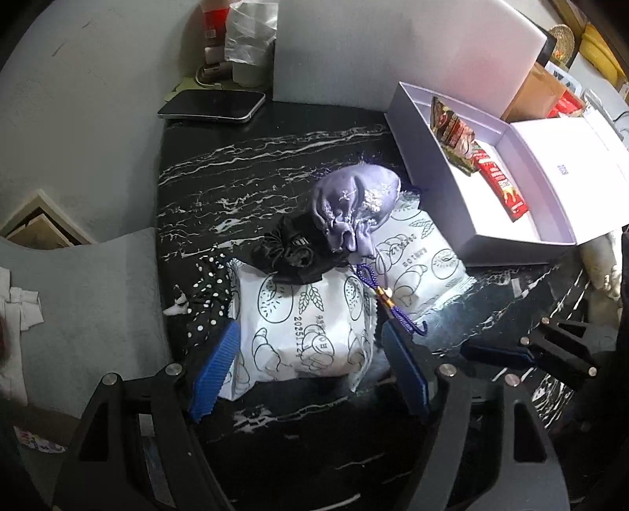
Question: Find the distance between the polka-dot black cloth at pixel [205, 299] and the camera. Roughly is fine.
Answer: 16 centimetres

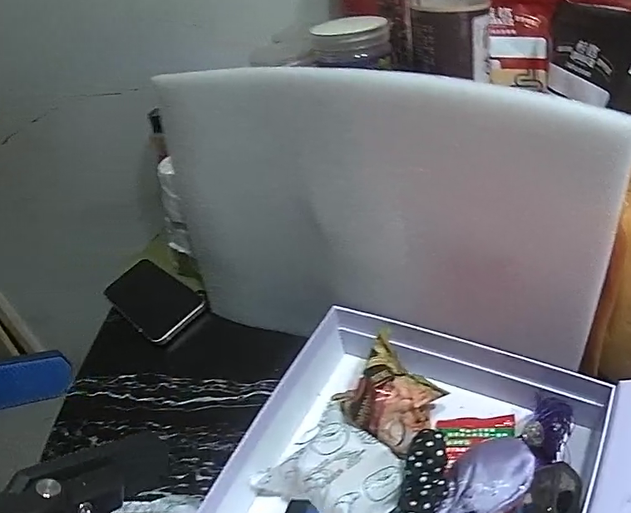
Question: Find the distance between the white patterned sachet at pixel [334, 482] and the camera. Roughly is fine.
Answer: 33 centimetres

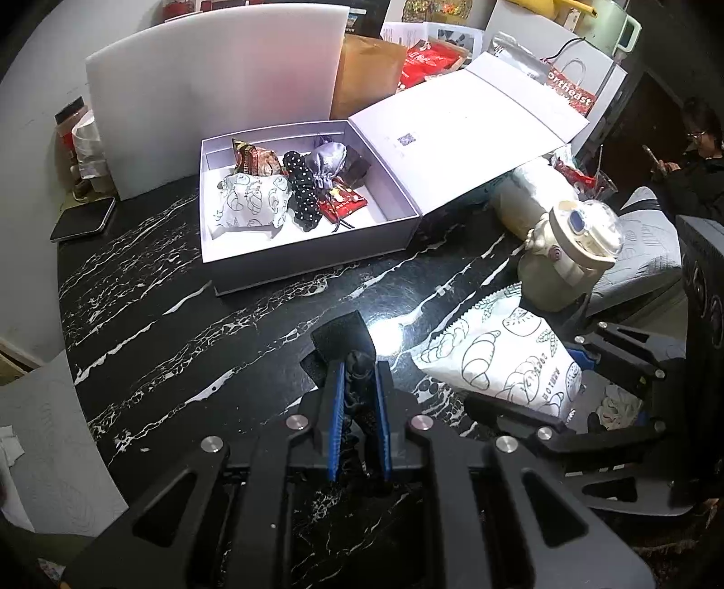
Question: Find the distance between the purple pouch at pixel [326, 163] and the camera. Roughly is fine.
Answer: 35 centimetres

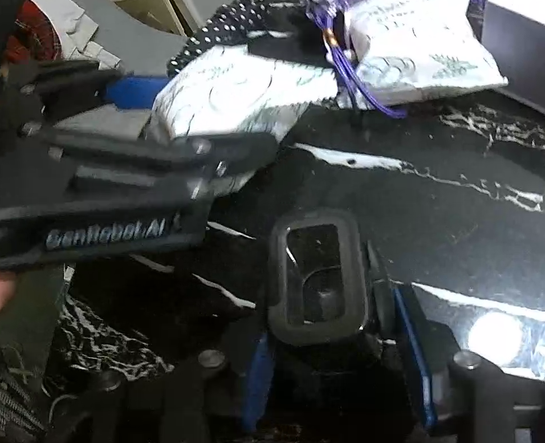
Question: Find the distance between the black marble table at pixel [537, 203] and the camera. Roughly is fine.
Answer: 13 centimetres

